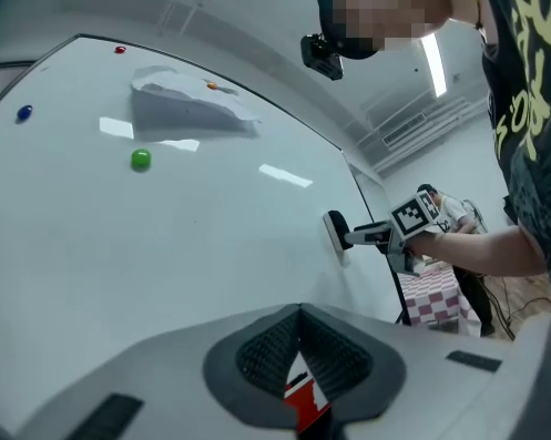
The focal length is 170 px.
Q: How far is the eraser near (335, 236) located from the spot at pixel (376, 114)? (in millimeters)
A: around 2839 millimeters
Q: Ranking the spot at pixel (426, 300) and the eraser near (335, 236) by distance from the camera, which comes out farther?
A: the spot at pixel (426, 300)
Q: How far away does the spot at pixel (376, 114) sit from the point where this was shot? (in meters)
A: around 2.136 meters
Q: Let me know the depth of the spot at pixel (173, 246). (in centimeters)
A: around 19.4 centimeters
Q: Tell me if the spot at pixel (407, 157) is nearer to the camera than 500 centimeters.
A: yes
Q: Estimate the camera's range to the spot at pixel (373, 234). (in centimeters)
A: around 31.1 centimeters
